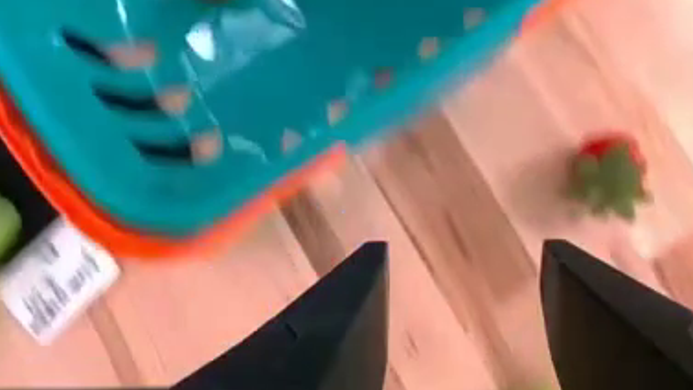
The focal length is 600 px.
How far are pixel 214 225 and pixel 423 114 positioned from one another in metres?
0.125

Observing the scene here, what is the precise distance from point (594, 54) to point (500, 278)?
115 millimetres

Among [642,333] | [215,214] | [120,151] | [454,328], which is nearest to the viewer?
[642,333]

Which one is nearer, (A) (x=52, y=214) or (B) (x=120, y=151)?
(B) (x=120, y=151)

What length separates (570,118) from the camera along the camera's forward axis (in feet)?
0.878

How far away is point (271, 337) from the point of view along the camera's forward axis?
0.235ft

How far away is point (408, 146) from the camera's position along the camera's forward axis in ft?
0.900

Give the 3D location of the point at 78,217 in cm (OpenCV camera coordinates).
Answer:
(-8.4, 0.7, 20.0)

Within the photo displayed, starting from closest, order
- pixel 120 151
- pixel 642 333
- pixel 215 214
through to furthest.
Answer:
pixel 642 333 < pixel 215 214 < pixel 120 151

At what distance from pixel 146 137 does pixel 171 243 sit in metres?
0.093

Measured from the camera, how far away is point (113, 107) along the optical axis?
263 millimetres

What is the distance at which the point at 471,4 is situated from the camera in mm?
274

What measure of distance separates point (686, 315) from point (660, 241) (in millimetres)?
214

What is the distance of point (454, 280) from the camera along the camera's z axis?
10.55 inches

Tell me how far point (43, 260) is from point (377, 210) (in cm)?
15.1

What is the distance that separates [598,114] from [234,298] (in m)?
0.187

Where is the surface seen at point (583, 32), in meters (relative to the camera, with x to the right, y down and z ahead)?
(0.113, -0.077, 0.270)

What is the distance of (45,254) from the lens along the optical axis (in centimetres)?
28.5

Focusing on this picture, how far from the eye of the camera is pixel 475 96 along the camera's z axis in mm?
273

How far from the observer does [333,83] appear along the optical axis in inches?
10.88

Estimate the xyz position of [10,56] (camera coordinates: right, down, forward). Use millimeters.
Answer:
(-108, -45, 204)

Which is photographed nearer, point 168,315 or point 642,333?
point 642,333
